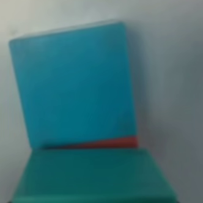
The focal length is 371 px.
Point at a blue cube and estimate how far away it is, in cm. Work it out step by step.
Pixel: (73, 85)
Endpoints: (66, 31), (81, 143)
Apparent span = sqrt((81 - 66)^2 + (143 - 31)^2) = 113 px
Real span: about 4.4 cm
Distance = focal length * real span / apparent span = 371 * 4.4 / 113 = 14.4 cm
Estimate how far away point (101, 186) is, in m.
0.119
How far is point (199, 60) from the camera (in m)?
0.169
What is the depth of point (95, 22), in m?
0.162
